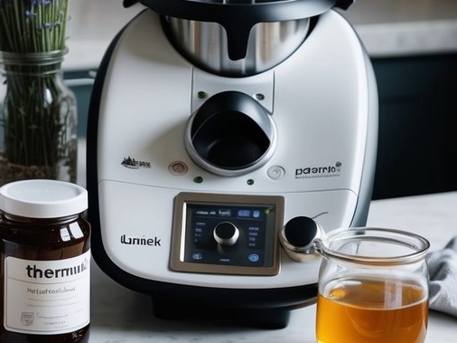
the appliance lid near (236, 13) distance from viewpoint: 167.7 centimeters.
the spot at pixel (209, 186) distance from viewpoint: 168.4 centimeters.
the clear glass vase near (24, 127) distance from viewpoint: 183.8 centimeters.
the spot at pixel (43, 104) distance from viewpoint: 183.7 centimeters.
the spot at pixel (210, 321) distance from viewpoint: 170.0 centimeters.
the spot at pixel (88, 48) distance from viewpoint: 266.0 centimeters.
